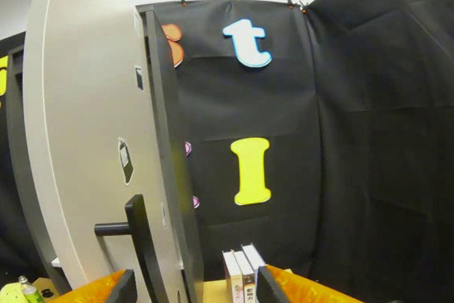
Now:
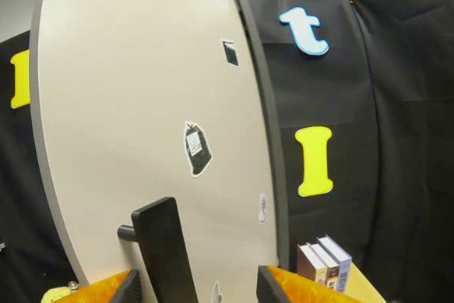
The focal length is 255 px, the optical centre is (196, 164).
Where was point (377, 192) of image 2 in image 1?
[319, 201]
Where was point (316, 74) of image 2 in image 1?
[256, 86]
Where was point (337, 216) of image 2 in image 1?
[278, 223]
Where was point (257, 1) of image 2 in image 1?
[202, 14]
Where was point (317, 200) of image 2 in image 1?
[255, 208]
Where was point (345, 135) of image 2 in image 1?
[285, 146]
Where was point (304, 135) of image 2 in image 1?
[241, 146]
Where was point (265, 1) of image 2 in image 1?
[211, 15]
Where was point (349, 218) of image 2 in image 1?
[291, 226]
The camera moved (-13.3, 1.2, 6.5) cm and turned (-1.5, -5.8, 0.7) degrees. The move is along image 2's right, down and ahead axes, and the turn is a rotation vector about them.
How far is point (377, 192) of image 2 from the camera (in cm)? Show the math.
Same point in image 1: (319, 201)
Lens distortion: too large to triangulate
Depth ≈ 86.1 cm
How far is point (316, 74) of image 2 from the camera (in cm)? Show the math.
Same point in image 1: (256, 86)
Lens distortion: too large to triangulate
Depth ≈ 84.2 cm
